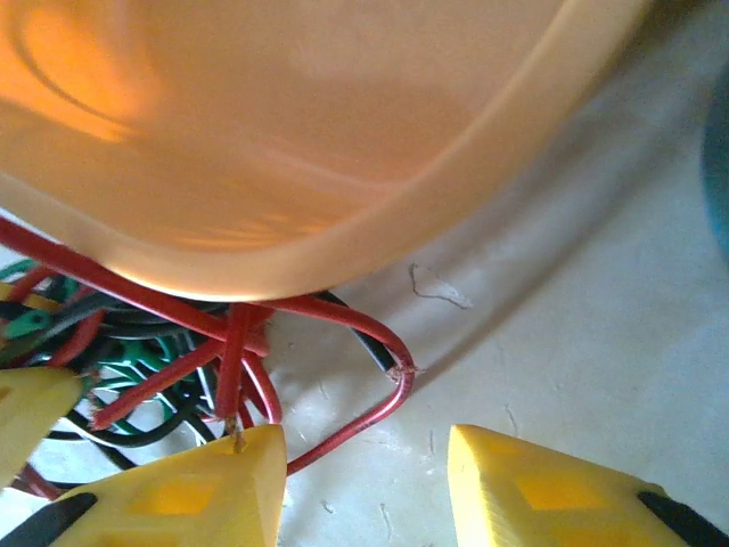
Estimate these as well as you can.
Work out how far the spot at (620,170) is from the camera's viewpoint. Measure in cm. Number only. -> 9.2
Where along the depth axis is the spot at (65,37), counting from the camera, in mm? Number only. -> 127
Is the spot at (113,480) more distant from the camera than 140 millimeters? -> No.
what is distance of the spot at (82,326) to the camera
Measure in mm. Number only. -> 109
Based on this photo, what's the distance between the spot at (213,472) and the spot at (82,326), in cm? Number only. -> 6.3
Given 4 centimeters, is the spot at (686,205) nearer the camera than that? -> No.
